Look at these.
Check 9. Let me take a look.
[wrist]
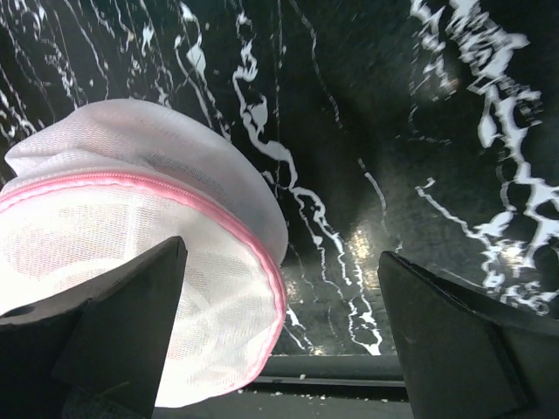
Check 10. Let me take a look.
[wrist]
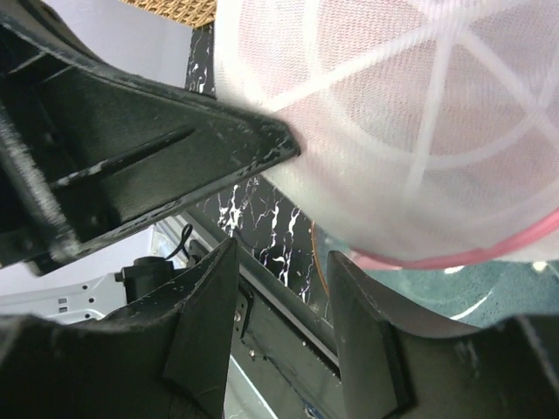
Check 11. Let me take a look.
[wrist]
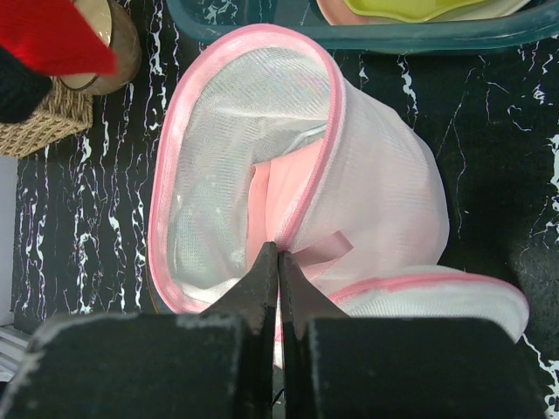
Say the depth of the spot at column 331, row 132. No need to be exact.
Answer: 0.13 meters
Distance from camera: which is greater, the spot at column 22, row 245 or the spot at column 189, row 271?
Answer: the spot at column 22, row 245
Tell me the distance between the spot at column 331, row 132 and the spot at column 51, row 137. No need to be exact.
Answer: 0.59 meters
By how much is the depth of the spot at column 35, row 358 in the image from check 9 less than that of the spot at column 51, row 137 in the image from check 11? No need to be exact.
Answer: 0.50 meters
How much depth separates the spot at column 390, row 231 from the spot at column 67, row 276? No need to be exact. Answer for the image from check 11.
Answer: 0.36 meters
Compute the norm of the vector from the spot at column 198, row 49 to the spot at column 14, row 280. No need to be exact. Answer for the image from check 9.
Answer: 0.18 meters
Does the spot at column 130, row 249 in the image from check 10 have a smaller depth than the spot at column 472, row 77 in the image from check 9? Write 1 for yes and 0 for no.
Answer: 0
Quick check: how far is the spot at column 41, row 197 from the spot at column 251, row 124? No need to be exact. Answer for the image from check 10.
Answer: 0.07 meters
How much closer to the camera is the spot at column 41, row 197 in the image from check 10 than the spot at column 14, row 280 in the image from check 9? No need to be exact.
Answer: 0.05 meters
